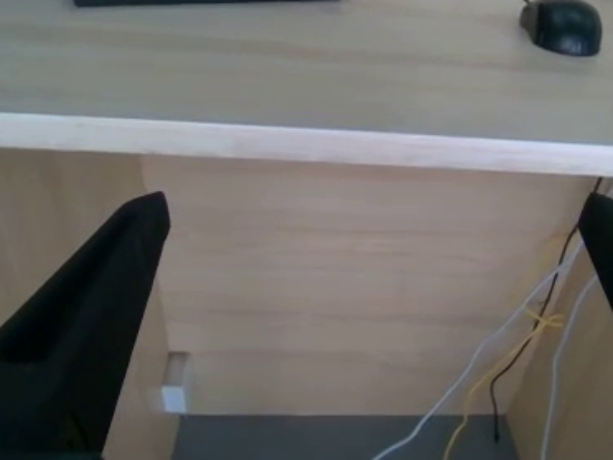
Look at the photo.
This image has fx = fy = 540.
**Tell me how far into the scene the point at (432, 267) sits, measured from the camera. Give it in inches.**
about 33 inches

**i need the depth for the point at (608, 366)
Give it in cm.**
about 74 centimetres

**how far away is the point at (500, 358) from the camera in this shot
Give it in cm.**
about 95 centimetres

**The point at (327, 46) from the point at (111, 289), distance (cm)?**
about 27 centimetres

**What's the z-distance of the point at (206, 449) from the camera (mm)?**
about 1017 millimetres

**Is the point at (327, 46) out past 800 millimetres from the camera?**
no

